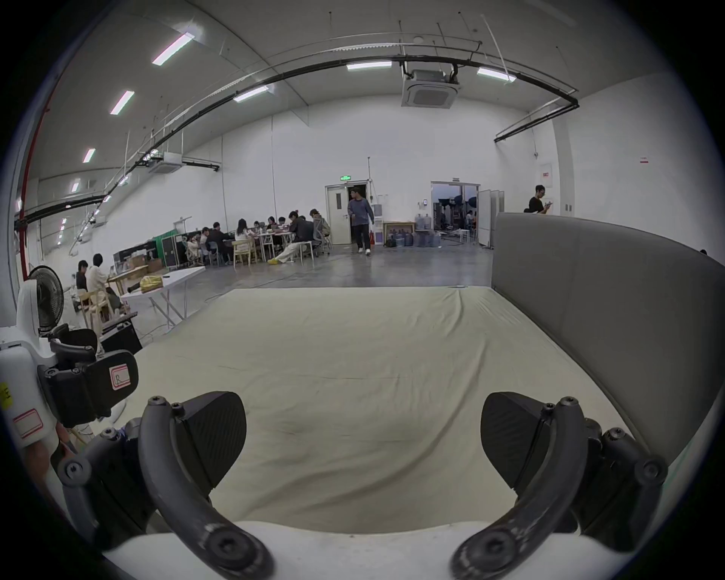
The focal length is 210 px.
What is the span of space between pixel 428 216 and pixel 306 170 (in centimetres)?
435.3

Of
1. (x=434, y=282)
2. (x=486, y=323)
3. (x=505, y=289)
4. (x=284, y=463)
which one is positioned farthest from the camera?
(x=434, y=282)

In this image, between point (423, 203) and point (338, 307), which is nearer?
point (338, 307)

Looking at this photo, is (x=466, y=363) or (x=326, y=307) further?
(x=326, y=307)

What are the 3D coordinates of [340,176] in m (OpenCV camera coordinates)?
(-0.708, -3.738, 6.414)

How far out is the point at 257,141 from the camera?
20.082ft

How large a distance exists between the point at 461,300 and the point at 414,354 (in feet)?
1.94

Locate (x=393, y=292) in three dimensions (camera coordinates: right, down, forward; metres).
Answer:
(0.196, 0.016, 1.330)

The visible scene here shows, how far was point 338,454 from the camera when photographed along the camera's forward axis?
387mm

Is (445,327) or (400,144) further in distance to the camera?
(400,144)

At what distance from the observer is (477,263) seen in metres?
4.31

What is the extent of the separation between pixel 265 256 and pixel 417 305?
5.49 metres

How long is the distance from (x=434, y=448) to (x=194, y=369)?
86.0cm

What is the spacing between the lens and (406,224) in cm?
622.7

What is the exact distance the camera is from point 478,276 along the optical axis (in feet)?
11.26

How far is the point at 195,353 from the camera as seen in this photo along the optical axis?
73.3cm

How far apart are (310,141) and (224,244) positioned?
4.41m

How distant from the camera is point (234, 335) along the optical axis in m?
0.89

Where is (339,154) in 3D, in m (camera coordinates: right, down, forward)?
(-0.745, -4.460, 6.144)

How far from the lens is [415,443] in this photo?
40.1 cm

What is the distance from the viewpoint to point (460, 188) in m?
6.35

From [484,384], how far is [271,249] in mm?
5969

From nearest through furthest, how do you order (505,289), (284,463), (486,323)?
(284,463) → (486,323) → (505,289)
